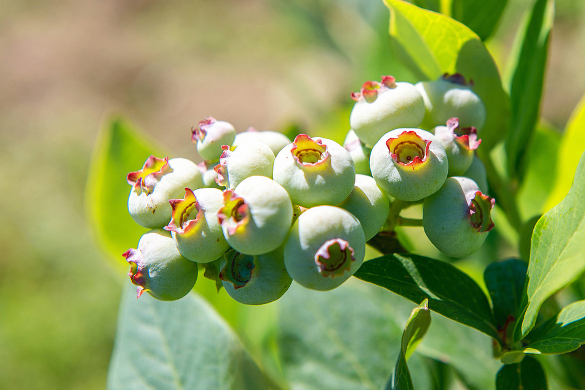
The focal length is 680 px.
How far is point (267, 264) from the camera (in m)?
0.096
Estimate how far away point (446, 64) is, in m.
0.124
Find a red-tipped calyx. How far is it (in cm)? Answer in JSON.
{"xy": [136, 269], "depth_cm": 10.0}
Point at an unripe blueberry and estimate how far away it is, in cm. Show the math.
Position in the image: (324, 248)
Opposite edges: (299, 283), (348, 212)
Size in the image = √((348 - 299)² + (283 - 212)²) = 86 px
True size ≈ 1.1 cm
Depth = focal length · true size / size in the image = 680 · 1.1 / 86 = 8.7 cm
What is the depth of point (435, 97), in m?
0.110
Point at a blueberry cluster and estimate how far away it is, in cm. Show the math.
Position in the image: (311, 194)
Opposite edges: (127, 253), (480, 142)
Size in the image = √((480 - 127)² + (253 - 142)²) = 370 px
True size ≈ 5.3 cm
Depth = focal length · true size / size in the image = 680 · 5.3 / 370 = 9.7 cm
